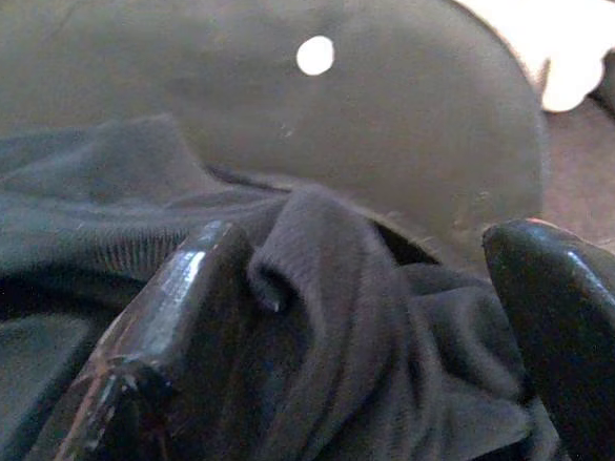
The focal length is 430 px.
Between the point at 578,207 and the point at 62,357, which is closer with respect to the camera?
the point at 62,357

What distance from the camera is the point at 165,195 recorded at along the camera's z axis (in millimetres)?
174

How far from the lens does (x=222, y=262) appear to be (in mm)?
78

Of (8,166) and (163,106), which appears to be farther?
(163,106)

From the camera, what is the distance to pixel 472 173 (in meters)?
0.294

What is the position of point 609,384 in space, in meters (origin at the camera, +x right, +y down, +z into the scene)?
(0.045, 0.023, 0.063)

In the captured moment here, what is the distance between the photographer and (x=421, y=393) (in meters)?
0.106

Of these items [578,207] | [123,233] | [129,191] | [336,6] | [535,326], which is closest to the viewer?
[535,326]

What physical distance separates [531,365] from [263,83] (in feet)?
0.753

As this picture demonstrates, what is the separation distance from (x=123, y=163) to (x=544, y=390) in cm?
16.9

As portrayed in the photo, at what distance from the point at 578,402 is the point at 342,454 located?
4.6cm

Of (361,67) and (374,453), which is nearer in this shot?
(374,453)

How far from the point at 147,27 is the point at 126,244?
206 millimetres

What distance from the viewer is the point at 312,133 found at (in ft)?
0.912

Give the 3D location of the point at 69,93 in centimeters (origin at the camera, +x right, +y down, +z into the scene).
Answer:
(-15.2, -8.7, 26.7)

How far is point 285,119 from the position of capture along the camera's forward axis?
274 mm

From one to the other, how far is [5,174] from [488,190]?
0.916 ft

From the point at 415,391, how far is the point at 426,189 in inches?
8.28

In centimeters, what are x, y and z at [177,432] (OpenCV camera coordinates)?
(-1.9, 2.9, 6.2)

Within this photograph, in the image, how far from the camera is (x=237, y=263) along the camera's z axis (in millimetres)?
85

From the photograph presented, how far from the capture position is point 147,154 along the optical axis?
0.194 meters

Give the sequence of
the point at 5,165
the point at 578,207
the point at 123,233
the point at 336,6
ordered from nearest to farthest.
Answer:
the point at 123,233 < the point at 5,165 < the point at 336,6 < the point at 578,207

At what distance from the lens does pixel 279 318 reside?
9.0cm
